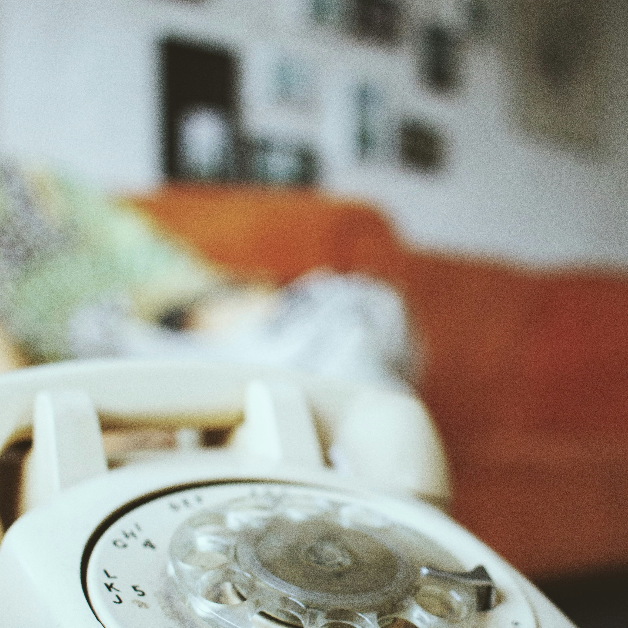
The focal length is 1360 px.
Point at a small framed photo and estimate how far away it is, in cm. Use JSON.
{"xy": [556, 27], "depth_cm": 341.9}
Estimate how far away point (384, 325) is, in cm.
141.7
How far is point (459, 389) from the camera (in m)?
2.234
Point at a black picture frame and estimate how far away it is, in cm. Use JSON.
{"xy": [198, 107], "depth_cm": 240.5}
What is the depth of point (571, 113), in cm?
346.4
